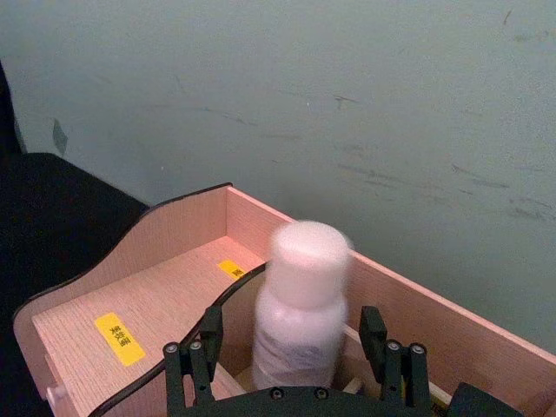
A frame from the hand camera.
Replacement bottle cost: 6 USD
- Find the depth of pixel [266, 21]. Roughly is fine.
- about 32 cm
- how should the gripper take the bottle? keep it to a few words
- Grip the sides gently, keep upright
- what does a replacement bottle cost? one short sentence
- A replacement bottle costs 6 USD.
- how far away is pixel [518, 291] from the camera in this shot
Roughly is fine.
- about 27 cm
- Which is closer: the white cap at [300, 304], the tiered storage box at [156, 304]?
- the white cap
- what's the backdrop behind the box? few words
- Scuffed grey-green wall
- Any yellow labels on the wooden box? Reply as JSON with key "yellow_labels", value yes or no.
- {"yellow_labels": "yes"}
